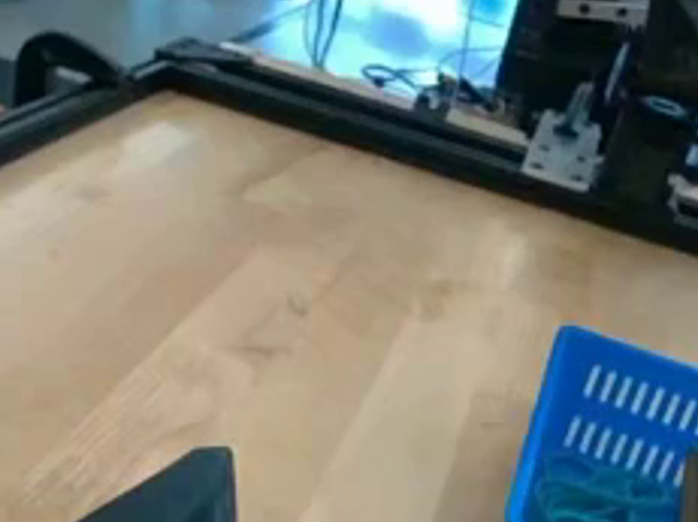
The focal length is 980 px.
Relative to the camera, the point at (630, 514) sits at a depth of 0.37m.
Looking at the point at (596, 182) and the point at (315, 248), what sits nearer the lens is the point at (315, 248).
Taking depth into account, the point at (210, 10) and the point at (630, 514) are 4.34m apart.
From the viewpoint of this photo, the point at (500, 508) is 0.38m away.
Looking through the camera, the point at (210, 10) is about 4.47m away.
The point at (367, 318) is at a depth of 0.50m.
The estimated depth of the point at (243, 345) from the camera is 0.45m.
